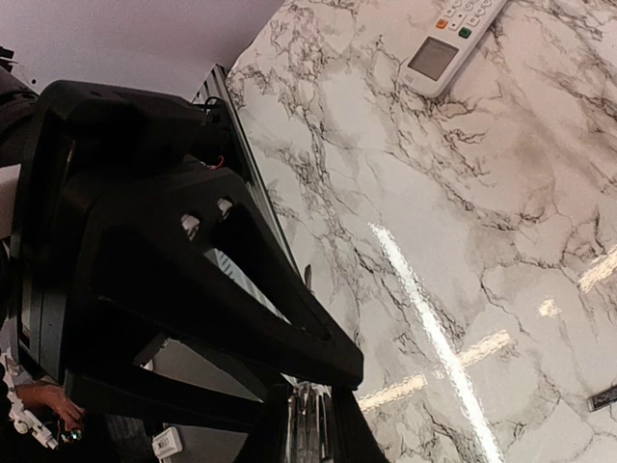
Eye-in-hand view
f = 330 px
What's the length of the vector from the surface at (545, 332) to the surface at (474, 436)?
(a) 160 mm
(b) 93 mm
b
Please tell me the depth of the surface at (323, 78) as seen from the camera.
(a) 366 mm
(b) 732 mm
a
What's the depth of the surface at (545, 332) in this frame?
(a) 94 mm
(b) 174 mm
b
